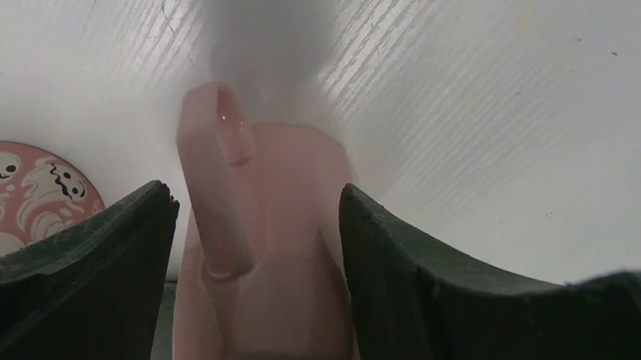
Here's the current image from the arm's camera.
Q1. what's the side-to-side gap from the fingers to the pale pink ceramic mug seen at column 277, row 196
Measure in cm.
A1. 0.8 cm to the right

